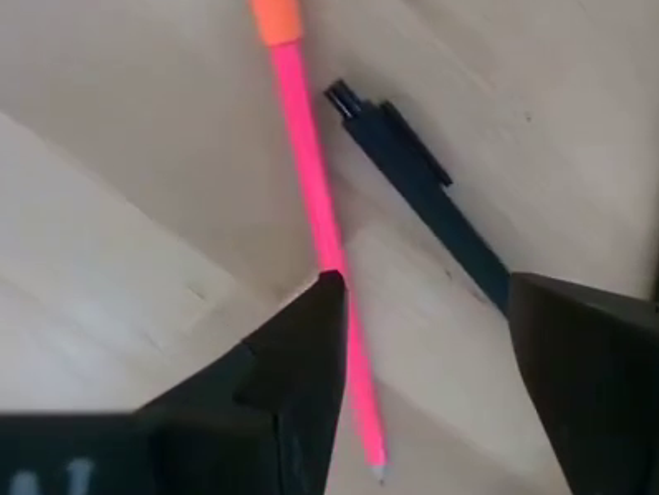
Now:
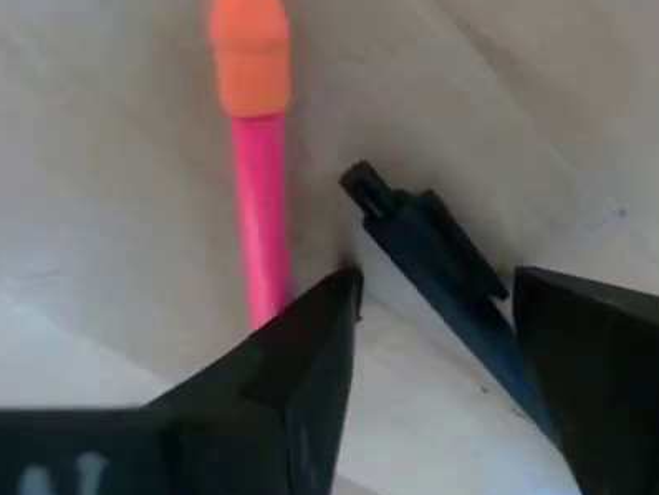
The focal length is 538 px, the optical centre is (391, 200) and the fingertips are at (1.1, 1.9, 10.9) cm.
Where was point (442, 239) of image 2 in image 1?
[399, 137]
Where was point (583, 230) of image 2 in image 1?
[501, 131]
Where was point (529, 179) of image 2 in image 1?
[455, 91]
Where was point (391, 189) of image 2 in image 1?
[359, 98]
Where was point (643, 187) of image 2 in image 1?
[538, 97]
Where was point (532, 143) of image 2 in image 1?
[453, 64]
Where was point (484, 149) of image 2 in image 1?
[421, 70]
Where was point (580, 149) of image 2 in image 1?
[488, 69]
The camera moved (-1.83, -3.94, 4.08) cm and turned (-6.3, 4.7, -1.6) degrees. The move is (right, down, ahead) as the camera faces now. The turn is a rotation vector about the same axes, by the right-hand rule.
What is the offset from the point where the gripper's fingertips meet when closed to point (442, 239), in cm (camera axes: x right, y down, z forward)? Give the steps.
In image 1: (399, 137)
Lens distortion: small
With the camera's turn undone = (399, 137) rotated by (6.3, -4.7, 1.6) degrees = (357, 75)
Parallax in y = 75 − 239 = -164 px
Pixels from centre = 75 − 200 = -125 px
Depth = (focal length × move down − pixels from centre × move ahead) ÷ parallax = (538 × (-3.94) − (-125) × 4.08) ÷ (-164) = (-2119.72 − (-510)) ÷ (-164) = -1609.72 ÷ (-164) = 9.8 cm
Right of the camera = (x − centre x) × depth ÷ focal length = (442 − 391) × 9.8 ÷ 538 = 0.9 cm
Down from the camera = (y − centre y) × depth ÷ focal length = (239 − 200) × 9.8 ÷ 538 = 0.7 cm
Offset = (right, down, depth) − fingertips = (0.9, 0.7, 9.8) − (1.1, 1.9, 10.9) = (-0.2, -1.2, -1.1) cm
If I closed now, would that point be between the fingertips? maybe
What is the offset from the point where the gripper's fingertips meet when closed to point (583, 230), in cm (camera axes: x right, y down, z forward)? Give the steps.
In image 1: (501, 131)
Lens distortion: small
With the camera's turn undone = (501, 131) rotated by (6.3, -4.7, 1.6) degrees = (460, 74)
Parallax in y = 74 − 230 = -156 px
Pixels from centre = 74 − 200 = -126 px
Depth = (focal length × move down − pixels from centre × move ahead) ÷ parallax = (538 × (-3.94) − (-126) × 4.08) ÷ (-156) = (-2119.72 − (-514.08)) ÷ (-156) = -1605.64 ÷ (-156) = 10.3 cm
Right of the camera = (x − centre x) × depth ÷ focal length = (583 − 391) × 10.3 ÷ 538 = 3.7 cm
Down from the camera = (y − centre y) × depth ÷ focal length = (230 − 200) × 10.3 ÷ 538 = 0.6 cm
Offset = (right, down, depth) − fingertips = (3.7, 0.6, 10.3) − (1.1, 1.9, 10.9) = (2.6, -1.3, -0.6) cm
If I closed now, would that point be between the fingertips? maybe
